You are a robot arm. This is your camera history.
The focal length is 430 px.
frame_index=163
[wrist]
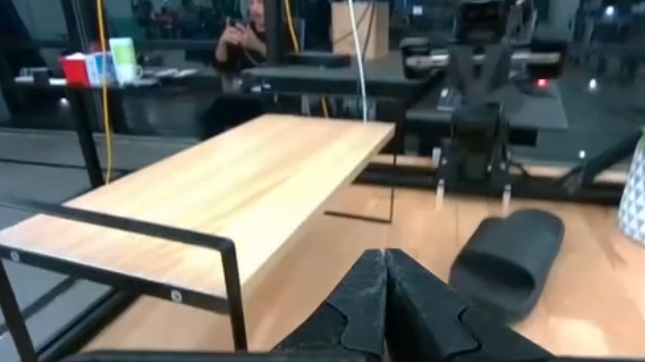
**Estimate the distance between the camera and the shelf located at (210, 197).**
The camera is 37.2 cm from the shelf located at (210, 197).

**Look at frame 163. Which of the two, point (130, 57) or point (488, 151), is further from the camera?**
Looks like point (130, 57).

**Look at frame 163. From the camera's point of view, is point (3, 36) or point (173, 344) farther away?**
point (3, 36)

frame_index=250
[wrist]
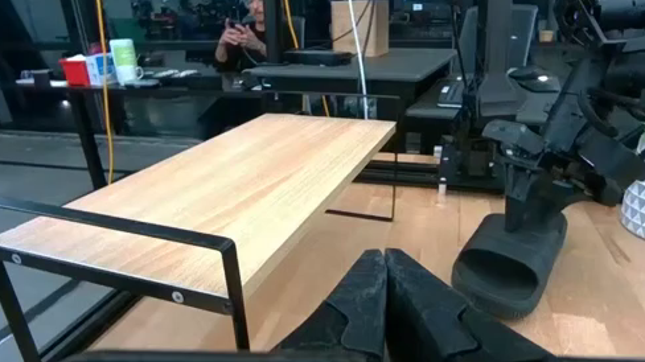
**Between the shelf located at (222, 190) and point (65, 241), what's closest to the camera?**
point (65, 241)

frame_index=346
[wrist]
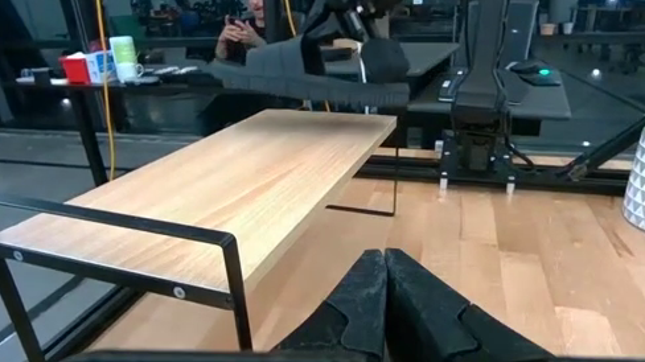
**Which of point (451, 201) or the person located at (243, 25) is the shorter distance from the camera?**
Point (451, 201), by the look of it.

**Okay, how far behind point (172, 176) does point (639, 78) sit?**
The gap is 293.9 cm.

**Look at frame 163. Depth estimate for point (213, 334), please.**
The camera is 41.7 cm from point (213, 334).

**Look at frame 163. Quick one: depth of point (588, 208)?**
65.1 cm or so.

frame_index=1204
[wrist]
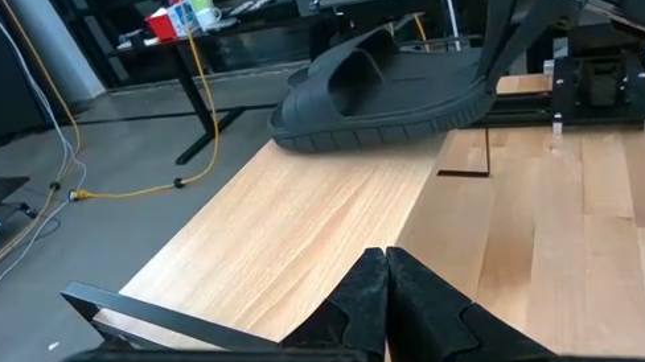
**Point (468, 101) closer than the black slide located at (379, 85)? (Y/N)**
Y

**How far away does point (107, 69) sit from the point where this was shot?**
It's roughly 494.1 cm from the lens.

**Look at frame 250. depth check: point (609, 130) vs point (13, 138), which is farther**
Point (13, 138), by depth.

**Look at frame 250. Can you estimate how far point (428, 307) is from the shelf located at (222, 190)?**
Around 33.0 cm.

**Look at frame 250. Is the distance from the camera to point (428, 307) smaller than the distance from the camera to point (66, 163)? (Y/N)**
Y

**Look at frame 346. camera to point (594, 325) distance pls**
It's roughly 39.0 cm from the lens.

